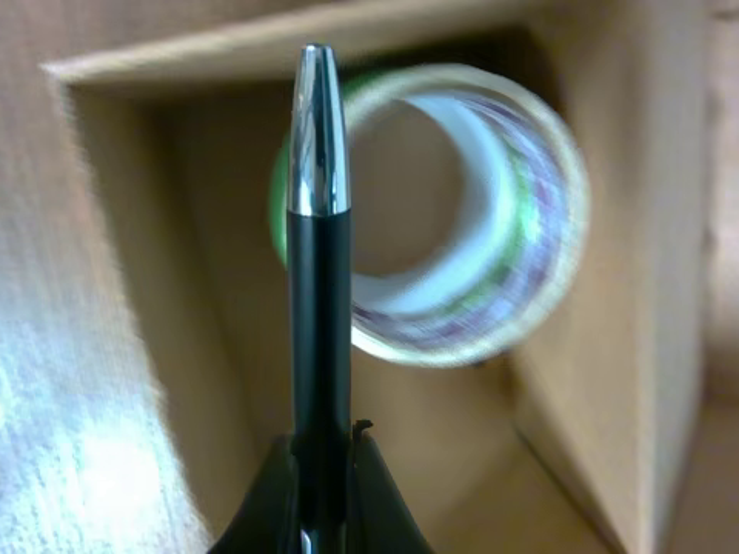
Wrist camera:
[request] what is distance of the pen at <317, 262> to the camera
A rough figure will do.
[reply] 7 centimeters, roughly.
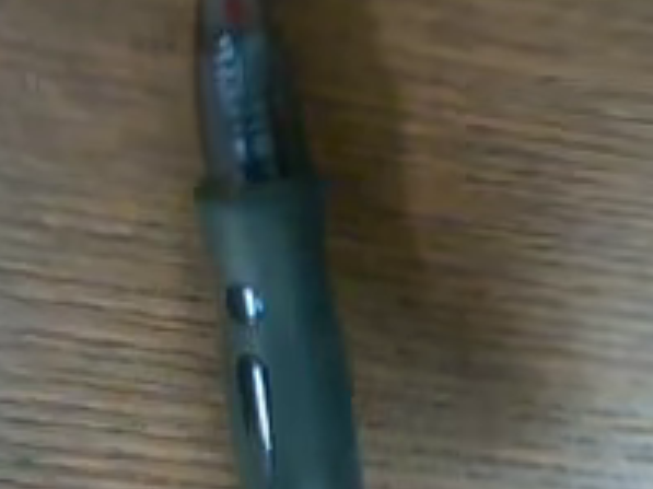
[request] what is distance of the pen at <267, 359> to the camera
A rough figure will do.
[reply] 9 centimeters, roughly.
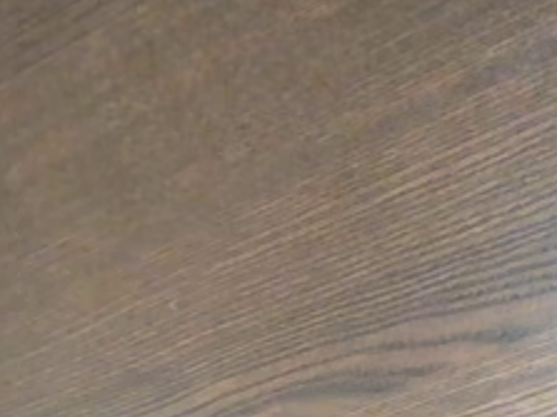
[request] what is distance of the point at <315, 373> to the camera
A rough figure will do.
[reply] 31 centimeters, roughly.
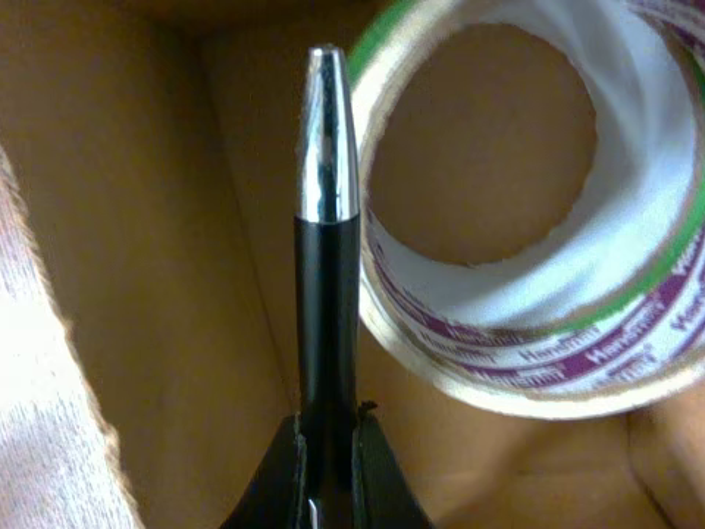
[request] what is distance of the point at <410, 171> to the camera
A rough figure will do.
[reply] 16 centimeters, roughly.
